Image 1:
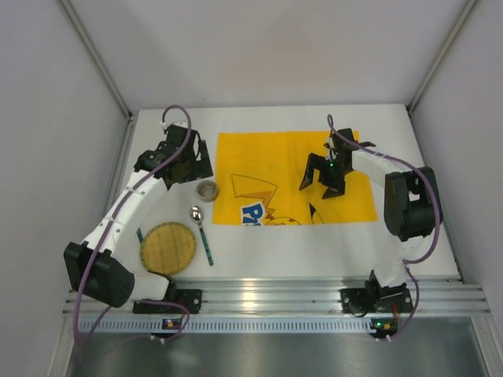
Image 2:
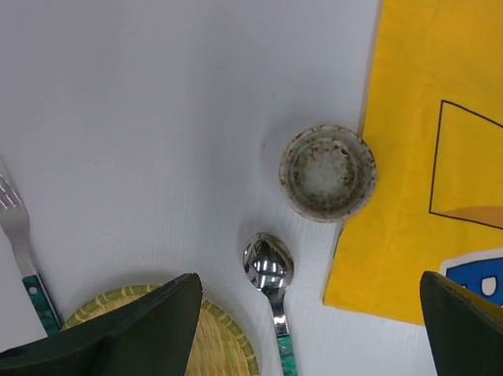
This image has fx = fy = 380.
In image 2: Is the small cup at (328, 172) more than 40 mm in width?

yes

